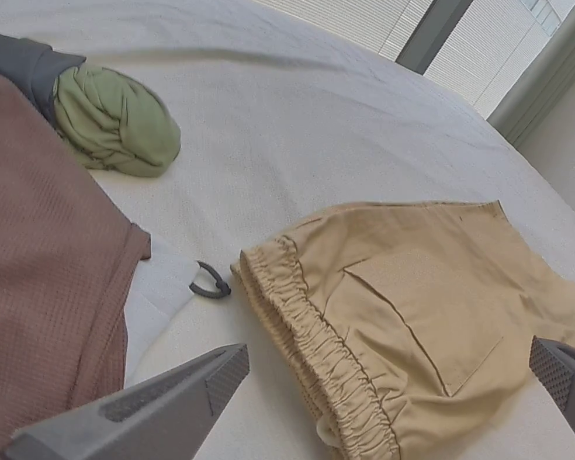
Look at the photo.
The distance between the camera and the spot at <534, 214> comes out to 55.9cm.
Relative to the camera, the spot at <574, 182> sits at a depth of 134.3cm.
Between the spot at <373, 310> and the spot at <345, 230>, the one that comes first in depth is the spot at <373, 310>.
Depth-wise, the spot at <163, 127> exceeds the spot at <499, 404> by 7.6cm.
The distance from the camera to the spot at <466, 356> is 18.7cm.
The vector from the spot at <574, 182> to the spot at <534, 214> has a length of 147.9cm.
